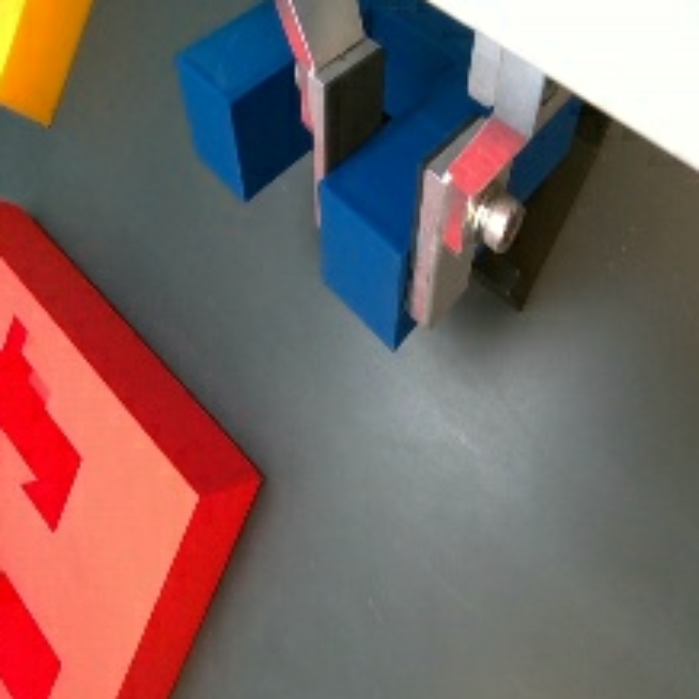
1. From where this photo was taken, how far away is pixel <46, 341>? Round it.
The camera is 10 inches from pixel <46, 341>.
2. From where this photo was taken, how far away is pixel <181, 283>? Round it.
The camera is 11 inches from pixel <181, 283>.
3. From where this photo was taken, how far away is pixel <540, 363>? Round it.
The camera is 8 inches from pixel <540, 363>.
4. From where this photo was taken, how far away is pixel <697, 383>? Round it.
The camera is 7 inches from pixel <697, 383>.
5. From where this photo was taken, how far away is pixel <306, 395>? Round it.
The camera is 10 inches from pixel <306, 395>.
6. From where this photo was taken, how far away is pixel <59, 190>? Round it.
The camera is 13 inches from pixel <59, 190>.
